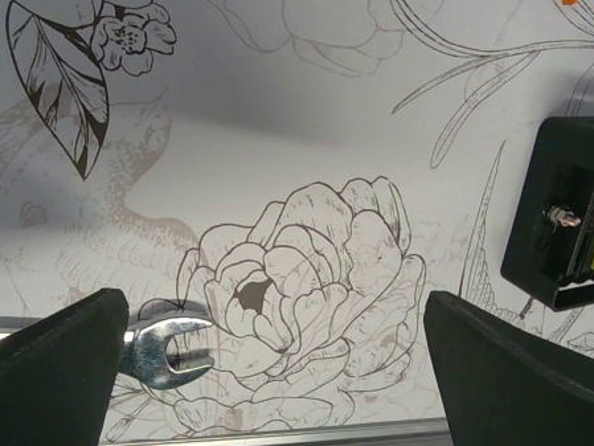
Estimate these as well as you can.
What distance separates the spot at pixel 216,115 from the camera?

It's 17.4 cm away.

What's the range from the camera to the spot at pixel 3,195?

Close to 15.4 cm.

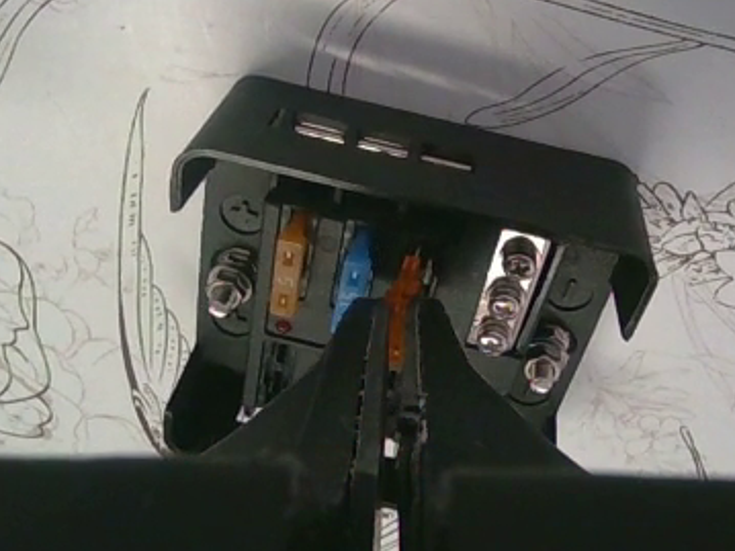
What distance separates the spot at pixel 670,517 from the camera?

It's 3.3 cm away.

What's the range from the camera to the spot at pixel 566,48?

Close to 15.0 cm.

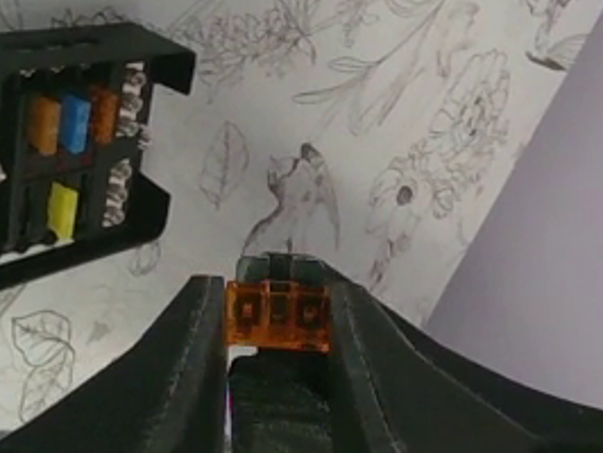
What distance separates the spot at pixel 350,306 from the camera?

It's 12.7 cm away.

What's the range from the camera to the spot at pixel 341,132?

Close to 51.4 cm.

